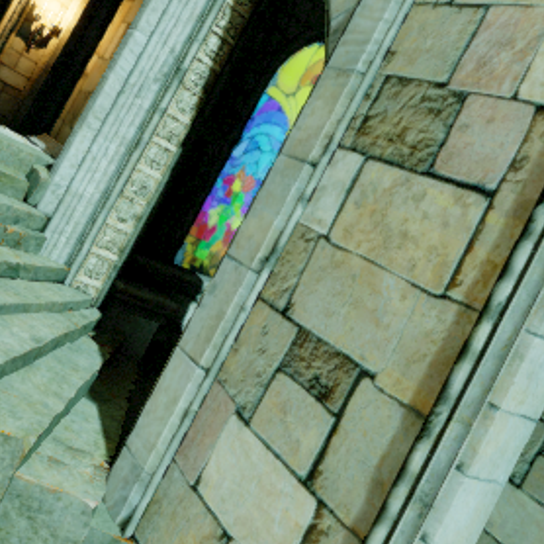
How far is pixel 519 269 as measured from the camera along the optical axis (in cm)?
342

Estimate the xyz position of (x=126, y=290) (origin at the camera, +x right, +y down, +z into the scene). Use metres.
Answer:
(-1.86, 0.18, 8.14)

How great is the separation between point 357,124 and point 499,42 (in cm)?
121

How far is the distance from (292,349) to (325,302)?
0.41 meters

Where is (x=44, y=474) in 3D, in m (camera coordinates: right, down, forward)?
(-1.69, 1.46, 4.92)

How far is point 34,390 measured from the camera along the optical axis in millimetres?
5535

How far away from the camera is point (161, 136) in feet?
25.3

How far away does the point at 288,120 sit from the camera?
12.9 meters

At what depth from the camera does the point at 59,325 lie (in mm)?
6689

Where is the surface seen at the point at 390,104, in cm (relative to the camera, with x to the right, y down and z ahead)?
(89, -128, 458)

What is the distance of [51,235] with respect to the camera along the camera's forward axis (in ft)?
25.2

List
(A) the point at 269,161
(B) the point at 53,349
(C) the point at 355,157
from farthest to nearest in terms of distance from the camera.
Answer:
(A) the point at 269,161, (B) the point at 53,349, (C) the point at 355,157

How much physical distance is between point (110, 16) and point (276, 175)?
8544 millimetres

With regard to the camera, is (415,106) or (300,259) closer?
(415,106)

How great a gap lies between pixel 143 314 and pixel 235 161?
21.9 ft

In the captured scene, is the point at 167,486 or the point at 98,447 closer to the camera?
the point at 167,486

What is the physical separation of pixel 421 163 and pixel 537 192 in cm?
88

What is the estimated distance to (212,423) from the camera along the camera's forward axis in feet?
16.0

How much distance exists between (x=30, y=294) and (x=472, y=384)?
489 cm

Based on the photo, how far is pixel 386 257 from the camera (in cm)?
417

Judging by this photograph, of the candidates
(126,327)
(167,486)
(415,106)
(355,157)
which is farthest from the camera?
(126,327)

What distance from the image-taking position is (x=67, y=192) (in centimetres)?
760

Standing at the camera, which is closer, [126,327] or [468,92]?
[468,92]
